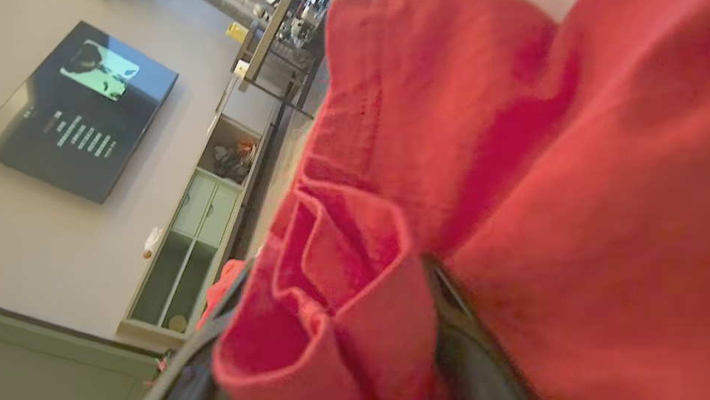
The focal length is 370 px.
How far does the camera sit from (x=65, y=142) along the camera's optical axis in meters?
2.18

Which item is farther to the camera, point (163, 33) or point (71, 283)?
point (163, 33)

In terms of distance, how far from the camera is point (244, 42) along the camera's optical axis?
293.9 cm

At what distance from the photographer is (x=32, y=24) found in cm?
244.1

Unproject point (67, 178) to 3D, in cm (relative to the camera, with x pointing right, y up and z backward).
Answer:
(-172.8, 13.3, -210.4)

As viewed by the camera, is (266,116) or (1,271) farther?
(266,116)

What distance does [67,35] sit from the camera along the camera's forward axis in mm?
2471

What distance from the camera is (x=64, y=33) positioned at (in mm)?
2548

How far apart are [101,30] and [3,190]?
1372 millimetres

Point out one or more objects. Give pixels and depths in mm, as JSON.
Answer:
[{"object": "wall screen", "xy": [77, 108], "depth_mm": 2308}, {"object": "green cabinet", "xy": [195, 234], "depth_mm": 2107}]

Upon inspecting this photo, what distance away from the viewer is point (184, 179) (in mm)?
2592

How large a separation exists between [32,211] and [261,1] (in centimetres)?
205.3

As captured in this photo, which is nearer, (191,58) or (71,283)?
(71,283)

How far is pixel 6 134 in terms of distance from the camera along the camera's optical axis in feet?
6.62

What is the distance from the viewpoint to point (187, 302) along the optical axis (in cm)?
200.7

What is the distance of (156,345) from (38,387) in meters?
0.63

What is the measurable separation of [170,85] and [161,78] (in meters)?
0.08

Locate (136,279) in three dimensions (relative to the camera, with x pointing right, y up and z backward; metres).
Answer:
(-1.343, -0.485, -2.141)
